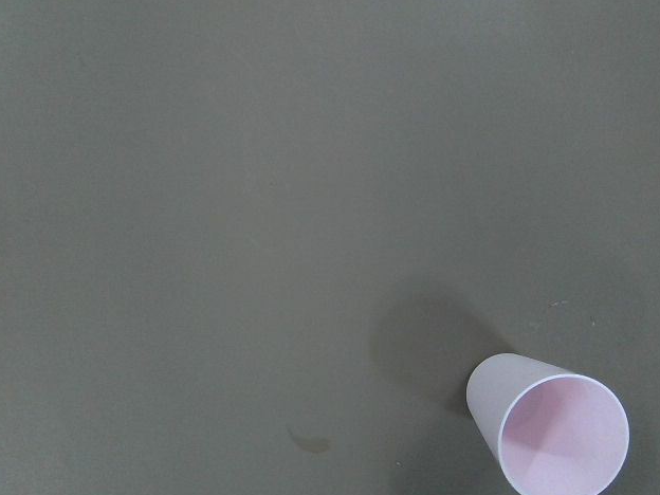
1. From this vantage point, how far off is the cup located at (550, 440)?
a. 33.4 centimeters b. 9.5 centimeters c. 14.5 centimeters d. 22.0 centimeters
a
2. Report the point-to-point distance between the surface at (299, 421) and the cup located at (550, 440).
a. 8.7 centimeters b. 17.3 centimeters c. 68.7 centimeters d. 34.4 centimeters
b
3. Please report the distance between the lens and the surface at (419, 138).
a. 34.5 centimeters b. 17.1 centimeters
a
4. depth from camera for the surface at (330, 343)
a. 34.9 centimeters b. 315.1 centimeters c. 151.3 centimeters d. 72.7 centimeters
a
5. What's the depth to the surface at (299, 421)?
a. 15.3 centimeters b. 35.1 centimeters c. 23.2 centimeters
b
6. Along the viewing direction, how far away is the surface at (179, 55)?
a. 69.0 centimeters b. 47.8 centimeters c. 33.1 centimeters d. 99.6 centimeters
c
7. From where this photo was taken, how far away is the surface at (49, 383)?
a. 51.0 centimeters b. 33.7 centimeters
b
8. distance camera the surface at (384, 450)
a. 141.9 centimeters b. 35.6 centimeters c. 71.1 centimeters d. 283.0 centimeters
b
